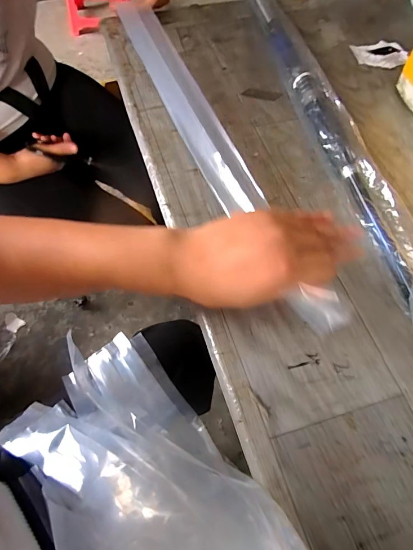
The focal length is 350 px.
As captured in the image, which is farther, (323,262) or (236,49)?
(236,49)

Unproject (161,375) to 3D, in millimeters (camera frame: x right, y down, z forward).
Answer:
(-63, 141, 464)

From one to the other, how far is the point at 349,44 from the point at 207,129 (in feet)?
1.014

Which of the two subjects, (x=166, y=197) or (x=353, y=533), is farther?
(x=166, y=197)

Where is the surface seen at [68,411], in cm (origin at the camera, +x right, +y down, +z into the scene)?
(-18.1, 17.9, 43.0)

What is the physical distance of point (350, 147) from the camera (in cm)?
37.0

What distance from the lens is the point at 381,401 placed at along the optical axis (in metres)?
0.276

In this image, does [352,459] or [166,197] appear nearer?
[352,459]

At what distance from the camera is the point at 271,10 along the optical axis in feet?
1.677

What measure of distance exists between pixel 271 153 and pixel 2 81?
1.568 feet

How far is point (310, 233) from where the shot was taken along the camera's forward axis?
26.5cm

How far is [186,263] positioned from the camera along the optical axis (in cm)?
25.4

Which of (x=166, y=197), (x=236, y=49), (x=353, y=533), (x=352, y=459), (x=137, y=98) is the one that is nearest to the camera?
(x=353, y=533)

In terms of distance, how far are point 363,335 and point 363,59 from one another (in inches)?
16.11

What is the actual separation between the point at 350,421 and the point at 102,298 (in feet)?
3.216

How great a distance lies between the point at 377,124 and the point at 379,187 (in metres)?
0.154

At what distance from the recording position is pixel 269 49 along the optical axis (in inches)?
18.78

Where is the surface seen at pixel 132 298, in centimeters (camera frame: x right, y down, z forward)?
(-24.6, 8.0, 112.2)

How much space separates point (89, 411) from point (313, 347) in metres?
0.287

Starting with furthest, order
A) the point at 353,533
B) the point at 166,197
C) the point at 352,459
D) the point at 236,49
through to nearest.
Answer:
1. the point at 236,49
2. the point at 166,197
3. the point at 352,459
4. the point at 353,533

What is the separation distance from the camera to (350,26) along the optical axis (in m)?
0.542

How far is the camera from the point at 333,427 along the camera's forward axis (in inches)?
10.35

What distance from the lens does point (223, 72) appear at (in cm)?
47.5
